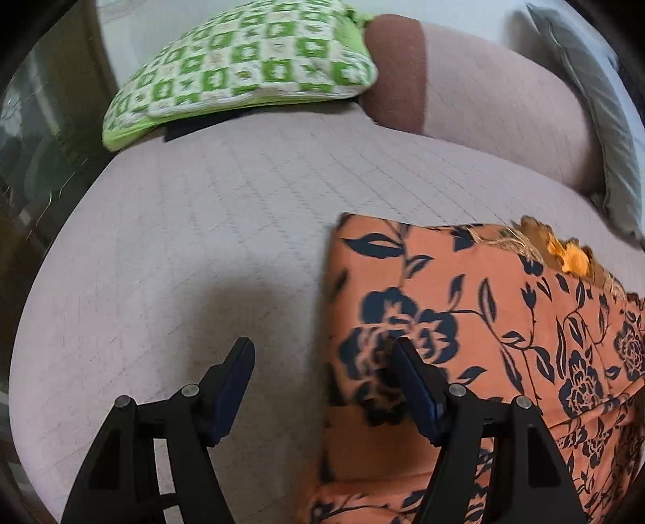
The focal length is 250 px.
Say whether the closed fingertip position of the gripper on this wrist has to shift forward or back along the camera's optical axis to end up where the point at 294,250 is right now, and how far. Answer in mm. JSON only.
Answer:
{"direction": "forward", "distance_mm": 51}

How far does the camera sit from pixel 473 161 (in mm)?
271

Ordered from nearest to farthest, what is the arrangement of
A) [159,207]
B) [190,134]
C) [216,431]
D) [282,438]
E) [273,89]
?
[216,431] < [282,438] < [159,207] < [273,89] < [190,134]

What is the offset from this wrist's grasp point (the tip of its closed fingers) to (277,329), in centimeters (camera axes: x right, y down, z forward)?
(-2.7, -0.3, 1.9)

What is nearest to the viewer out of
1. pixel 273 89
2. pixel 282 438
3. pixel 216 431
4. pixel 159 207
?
pixel 216 431

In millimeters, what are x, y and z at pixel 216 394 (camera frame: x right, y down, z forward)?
(-35, 39, 72)

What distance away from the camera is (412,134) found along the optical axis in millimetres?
307

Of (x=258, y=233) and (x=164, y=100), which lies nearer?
(x=258, y=233)

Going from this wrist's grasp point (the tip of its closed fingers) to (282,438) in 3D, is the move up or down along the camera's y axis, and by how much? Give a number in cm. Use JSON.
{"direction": "down", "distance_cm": 5.3}

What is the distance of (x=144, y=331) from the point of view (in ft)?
0.488

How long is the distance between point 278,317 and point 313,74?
293 millimetres

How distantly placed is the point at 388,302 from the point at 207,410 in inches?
4.23

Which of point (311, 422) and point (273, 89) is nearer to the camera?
point (311, 422)

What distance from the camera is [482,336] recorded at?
0.129m

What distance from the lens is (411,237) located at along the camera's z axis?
159 millimetres

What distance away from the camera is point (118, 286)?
170mm

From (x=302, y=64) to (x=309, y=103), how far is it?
89 mm

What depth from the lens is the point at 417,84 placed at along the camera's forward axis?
0.265 meters

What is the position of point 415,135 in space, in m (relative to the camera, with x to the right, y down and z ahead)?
(0.139, -0.213, 0.307)

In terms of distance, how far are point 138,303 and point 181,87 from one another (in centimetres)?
31.0

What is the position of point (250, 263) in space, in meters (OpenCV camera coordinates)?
(-0.052, -0.011, 0.177)

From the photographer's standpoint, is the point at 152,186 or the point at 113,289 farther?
the point at 152,186

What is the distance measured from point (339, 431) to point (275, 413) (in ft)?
0.148

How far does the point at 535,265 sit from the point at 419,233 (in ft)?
0.361

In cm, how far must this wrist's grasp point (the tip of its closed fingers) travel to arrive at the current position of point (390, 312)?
4.2

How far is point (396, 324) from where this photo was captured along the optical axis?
0.131 meters

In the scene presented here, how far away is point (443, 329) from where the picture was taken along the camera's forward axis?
0.430 ft
